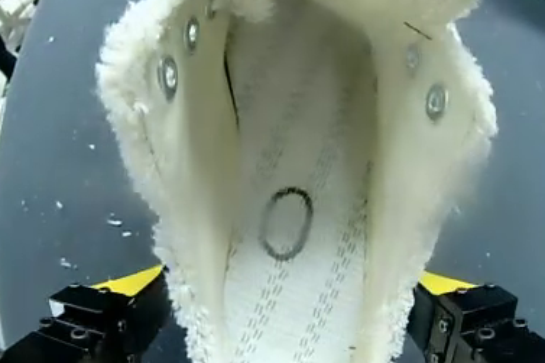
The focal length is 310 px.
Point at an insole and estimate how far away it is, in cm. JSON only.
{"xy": [302, 71], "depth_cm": 15.6}
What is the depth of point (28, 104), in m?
0.14
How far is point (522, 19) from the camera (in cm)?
22.2
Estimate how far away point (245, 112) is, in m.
0.15
